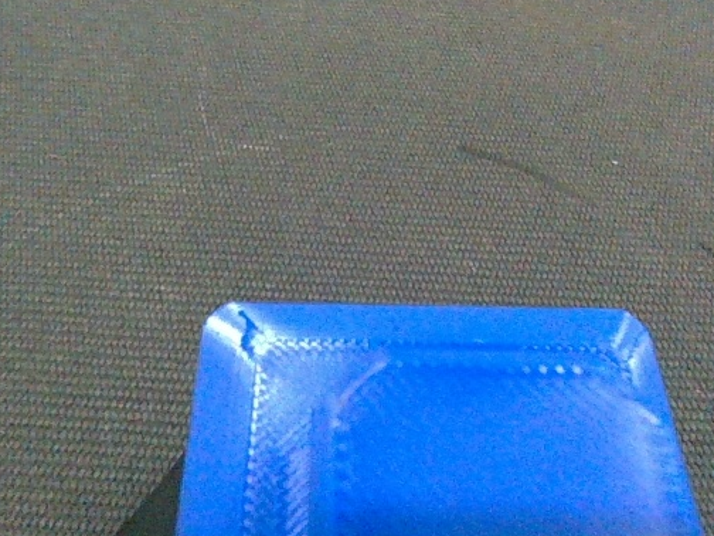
Which of the surface at [604, 261] or the surface at [649, 389] is the shorter distance from the camera?
the surface at [649, 389]
What is the direct line distance between the surface at [278, 87] and the surface at [21, 295] in centimeters?
9.2cm
Along the viewing direction, how far away is the surface at [21, 295] in centimeters?
12.8cm
Does the surface at [7, 275] lie beyond 18cm of the camera? Write 1 for yes and 0 for no.
0
Work out whether the surface at [646, 444] or the surface at [505, 190] is the more distant one.
the surface at [505, 190]
please estimate depth for the surface at [278, 87]
In centimeters, please.
17.2cm
